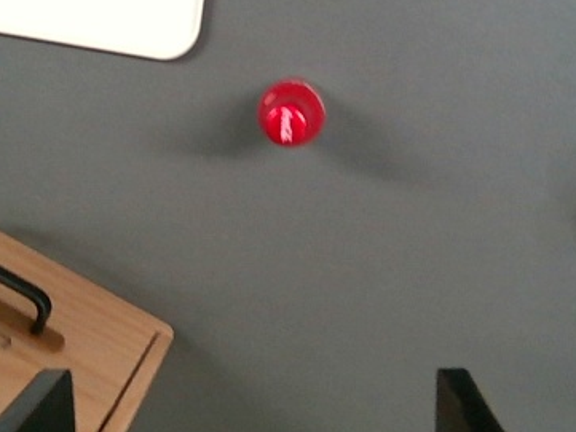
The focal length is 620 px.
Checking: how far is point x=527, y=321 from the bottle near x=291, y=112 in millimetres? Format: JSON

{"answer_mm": 373}

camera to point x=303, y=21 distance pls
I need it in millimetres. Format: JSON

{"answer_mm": 554}

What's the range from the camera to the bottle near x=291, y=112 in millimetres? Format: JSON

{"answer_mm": 395}

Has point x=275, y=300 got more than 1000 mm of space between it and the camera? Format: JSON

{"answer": false}

